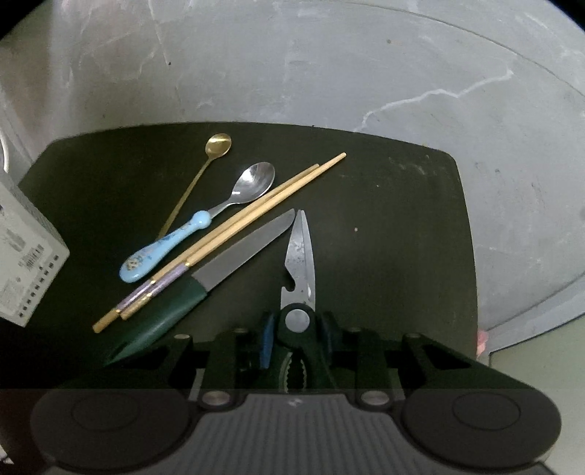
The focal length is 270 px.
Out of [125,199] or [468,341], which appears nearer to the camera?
[468,341]

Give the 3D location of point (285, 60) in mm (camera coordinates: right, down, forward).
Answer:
(-9, -185, 211)

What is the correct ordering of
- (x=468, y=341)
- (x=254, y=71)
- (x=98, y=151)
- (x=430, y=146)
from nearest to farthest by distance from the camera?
(x=468, y=341)
(x=254, y=71)
(x=430, y=146)
(x=98, y=151)

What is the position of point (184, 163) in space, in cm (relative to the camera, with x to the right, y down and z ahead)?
(-11.3, -9.3, 25.1)

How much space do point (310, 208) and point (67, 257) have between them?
0.819ft

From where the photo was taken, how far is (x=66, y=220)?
0.23 m

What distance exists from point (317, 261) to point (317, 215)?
1.61 inches

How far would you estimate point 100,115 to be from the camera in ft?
0.97

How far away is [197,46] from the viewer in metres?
0.20

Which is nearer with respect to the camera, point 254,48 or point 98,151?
point 254,48

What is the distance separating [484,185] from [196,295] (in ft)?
1.12

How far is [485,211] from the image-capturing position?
12.20 inches

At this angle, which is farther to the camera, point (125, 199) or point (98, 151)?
point (98, 151)

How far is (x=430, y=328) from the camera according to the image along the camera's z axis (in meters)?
0.17

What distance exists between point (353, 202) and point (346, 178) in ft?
0.09

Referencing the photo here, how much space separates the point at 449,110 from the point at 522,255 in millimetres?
331

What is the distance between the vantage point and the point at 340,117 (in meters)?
0.26

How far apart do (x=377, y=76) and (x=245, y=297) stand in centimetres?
22.6

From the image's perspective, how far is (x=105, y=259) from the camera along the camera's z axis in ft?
0.66

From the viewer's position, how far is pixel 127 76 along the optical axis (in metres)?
0.24

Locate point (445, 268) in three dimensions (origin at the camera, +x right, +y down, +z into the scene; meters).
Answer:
(0.117, 0.011, 0.187)

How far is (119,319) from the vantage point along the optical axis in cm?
17.7

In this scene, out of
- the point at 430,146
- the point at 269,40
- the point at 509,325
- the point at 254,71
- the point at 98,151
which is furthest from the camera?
the point at 509,325
